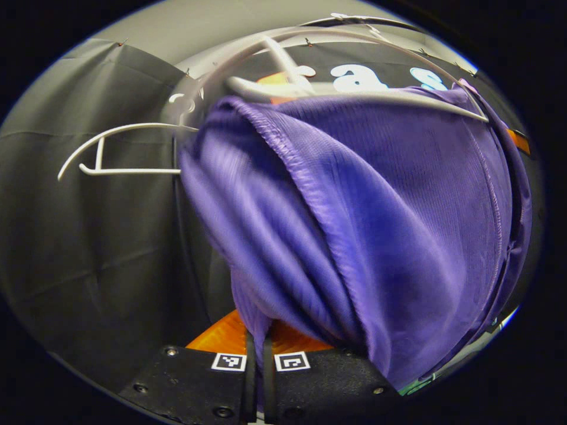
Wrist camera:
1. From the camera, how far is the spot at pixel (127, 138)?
34.4cm
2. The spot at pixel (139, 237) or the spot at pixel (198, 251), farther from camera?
the spot at pixel (198, 251)
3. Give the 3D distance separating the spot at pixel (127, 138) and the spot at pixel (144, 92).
24.8cm
